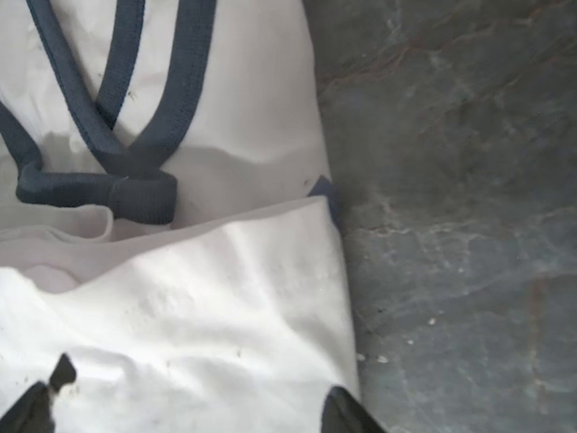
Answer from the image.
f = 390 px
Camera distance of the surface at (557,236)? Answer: 0.147 meters.
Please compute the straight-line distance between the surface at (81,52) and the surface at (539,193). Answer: 0.185 meters.
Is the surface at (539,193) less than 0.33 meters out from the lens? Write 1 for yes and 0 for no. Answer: 1
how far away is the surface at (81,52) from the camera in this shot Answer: 0.162 meters.
